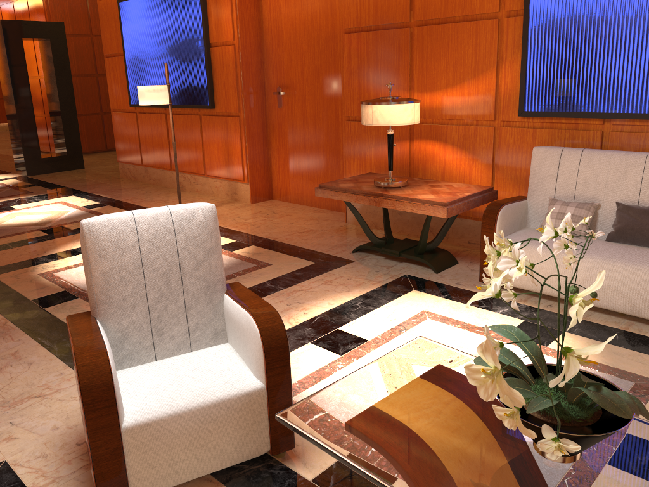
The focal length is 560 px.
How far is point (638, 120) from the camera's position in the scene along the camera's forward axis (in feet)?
12.1

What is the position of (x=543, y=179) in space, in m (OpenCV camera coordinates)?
(1.53, -0.29, 3.91)

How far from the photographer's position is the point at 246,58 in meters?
6.41

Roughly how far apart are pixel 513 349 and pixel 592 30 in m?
2.20

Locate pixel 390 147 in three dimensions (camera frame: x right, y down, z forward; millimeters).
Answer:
(516, -573, 4378)

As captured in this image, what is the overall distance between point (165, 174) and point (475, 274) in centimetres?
521

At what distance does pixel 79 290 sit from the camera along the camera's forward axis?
4152mm

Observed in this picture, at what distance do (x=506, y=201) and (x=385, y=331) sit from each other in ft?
4.29

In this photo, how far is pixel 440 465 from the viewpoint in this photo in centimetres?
145

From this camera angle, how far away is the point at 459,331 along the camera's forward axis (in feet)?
10.8

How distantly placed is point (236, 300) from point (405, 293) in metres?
1.82

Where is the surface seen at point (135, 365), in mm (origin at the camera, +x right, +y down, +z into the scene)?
(-761, 581, 2260)

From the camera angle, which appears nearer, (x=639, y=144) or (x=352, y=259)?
(x=639, y=144)

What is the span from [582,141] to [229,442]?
3.19 m

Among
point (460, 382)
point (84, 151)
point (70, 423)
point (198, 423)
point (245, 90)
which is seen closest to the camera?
point (460, 382)

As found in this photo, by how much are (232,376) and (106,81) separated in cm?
1146

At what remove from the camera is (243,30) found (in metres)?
6.33

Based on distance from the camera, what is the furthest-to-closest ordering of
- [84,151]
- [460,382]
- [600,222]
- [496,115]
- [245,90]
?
[84,151]
[245,90]
[496,115]
[600,222]
[460,382]

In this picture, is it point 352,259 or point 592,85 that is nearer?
point 592,85

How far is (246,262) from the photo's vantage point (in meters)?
4.65

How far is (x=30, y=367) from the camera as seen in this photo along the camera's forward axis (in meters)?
3.04

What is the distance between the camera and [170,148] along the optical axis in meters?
7.74

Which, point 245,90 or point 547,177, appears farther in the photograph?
point 245,90
